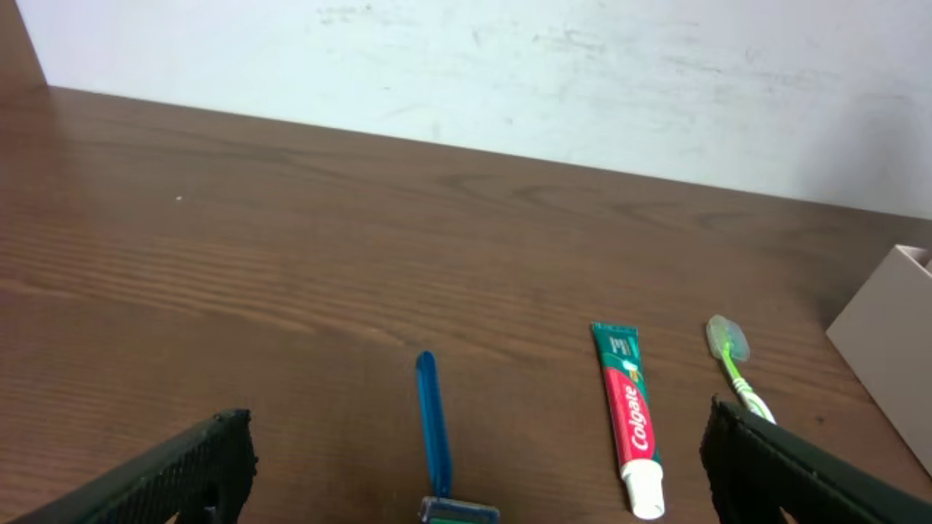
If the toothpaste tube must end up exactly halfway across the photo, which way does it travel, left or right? left
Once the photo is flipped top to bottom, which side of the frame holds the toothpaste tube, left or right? right
